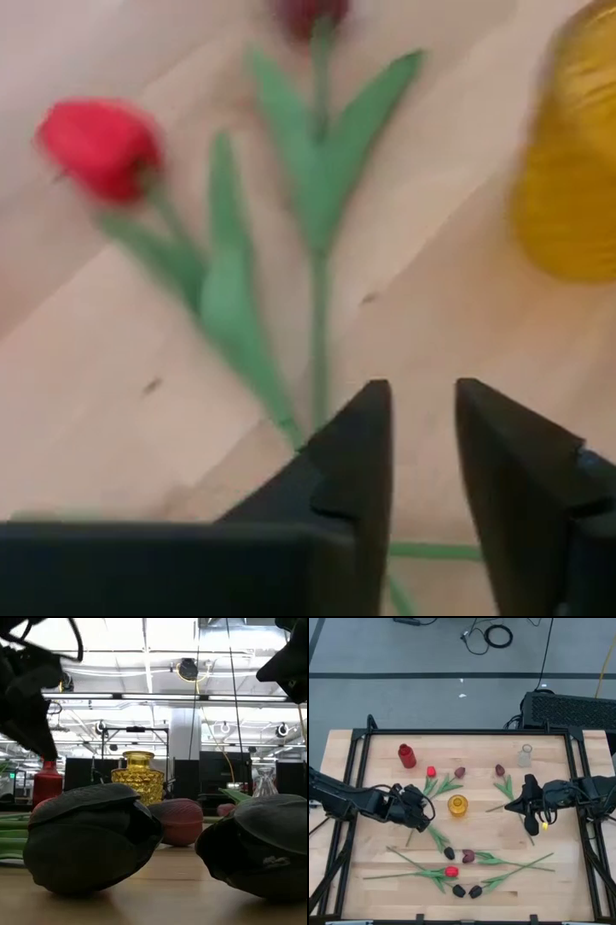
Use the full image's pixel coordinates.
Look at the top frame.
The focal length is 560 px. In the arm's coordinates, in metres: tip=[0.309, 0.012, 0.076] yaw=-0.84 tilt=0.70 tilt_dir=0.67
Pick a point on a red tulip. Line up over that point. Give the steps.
Red tulip: pixel (101, 144)
Where the gripper would land: (383, 457)
Gap right in the picture ≈ -0.109 m
Gap up in the picture ≈ 0.114 m
Picture right, in the arm's axes = (cos(yaw), sin(yaw)) = (cos(-0.84), sin(-0.84)) = (0.667, -0.745)
Picture up, in the arm's axes = (-sin(yaw), cos(yaw)) = (0.745, 0.667)
Move = gap right × picture right + gap up × picture up = -0.109 × (0.667, -0.745) + 0.114 × (0.745, 0.667) = (0.012, 0.157) m
Goal = tip + move = (0.309, 0.012) + (0.012, 0.157) = (0.321, 0.169) m
Distance to move = √(0.012² + 0.157²) = 0.157 m
Lined up before the move (within 0.02 m)? 0.157 ≥ 0.02, so no
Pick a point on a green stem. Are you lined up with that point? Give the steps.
Green stem: pixel (317, 325)
Where the gripper would land: (383, 457)
Gap right in the picture ≈ -0.025 m
Gap up in the picture ≈ 0.049 m
Picture right, in the arm's axes = (cos(yaw), sin(yaw)) = (cos(-0.84), sin(-0.84)) = (0.667, -0.745)
Picture up, in the arm's axes = (-sin(yaw), cos(yaw)) = (0.745, 0.667)
Move = gap right × picture right + gap up × picture up = -0.025 × (0.667, -0.745) + 0.049 × (0.745, 0.667) = (0.020, 0.051) m
Goal = tip + move = (0.309, 0.012) + (0.020, 0.051) = (0.329, 0.063) m
Distance to move = √(0.020² + 0.051²) = 0.055 m
Lined up (within 0.02 m)? 0.055 ≥ 0.02, so no
